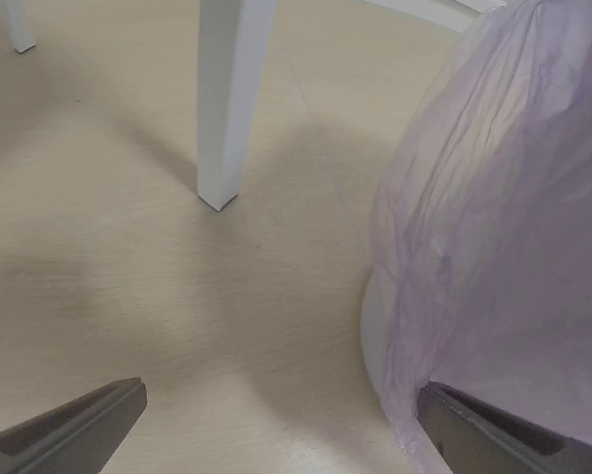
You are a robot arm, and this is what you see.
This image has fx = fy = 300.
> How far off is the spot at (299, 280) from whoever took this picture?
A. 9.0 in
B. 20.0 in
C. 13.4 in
A. 9.0 in
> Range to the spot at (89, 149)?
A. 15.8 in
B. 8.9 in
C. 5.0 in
B. 8.9 in
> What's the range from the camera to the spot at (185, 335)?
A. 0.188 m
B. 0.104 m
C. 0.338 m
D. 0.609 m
A. 0.188 m
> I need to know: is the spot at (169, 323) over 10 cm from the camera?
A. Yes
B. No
A. Yes
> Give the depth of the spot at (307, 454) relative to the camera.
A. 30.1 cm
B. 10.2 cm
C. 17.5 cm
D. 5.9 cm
C. 17.5 cm
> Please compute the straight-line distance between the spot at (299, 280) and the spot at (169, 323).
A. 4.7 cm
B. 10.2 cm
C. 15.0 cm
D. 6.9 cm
B. 10.2 cm
